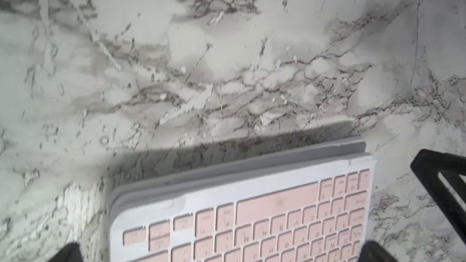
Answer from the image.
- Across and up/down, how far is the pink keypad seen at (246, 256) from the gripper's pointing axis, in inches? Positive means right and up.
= 1.0, -5.4
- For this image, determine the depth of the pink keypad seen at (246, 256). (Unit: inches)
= 9.6
